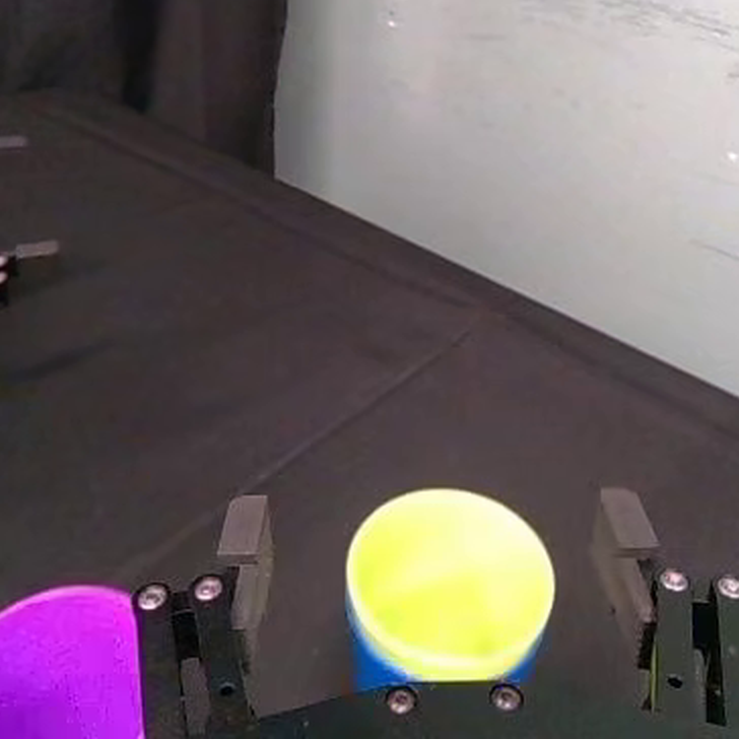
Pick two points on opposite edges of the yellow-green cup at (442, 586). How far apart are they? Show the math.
Real size ≈ 6.5 cm
Opposite edges: (345, 592), (555, 580)
Size in the image = √((555 − 345)² + (592 − 580)²) = 210 px
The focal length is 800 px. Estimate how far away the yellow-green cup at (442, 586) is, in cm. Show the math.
Depth = focal length × real size ÷ size in the image = 800 × 6.5 ÷ 210 = 24.8 cm
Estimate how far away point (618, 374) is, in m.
0.482
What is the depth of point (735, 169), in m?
0.683
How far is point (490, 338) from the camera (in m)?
0.507
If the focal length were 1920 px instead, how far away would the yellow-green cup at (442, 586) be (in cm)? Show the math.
Depth = focal length × real size ÷ size in the image = 1920 × 6.5 ÷ 210 = 59.4 cm
